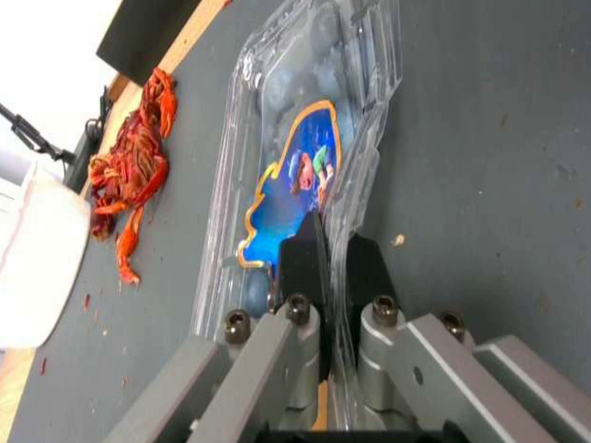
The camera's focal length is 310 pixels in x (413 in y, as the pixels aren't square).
| depth at the point at (88, 154) (centimetres) | 66.1 |
| the point at (321, 148) range from camera (centimetres) | 14.5 |
| nearest to cam (the point at (207, 89)|the point at (127, 206)) | point at (207, 89) |
| the point at (288, 77) camera distance (centimetres) | 16.7 |
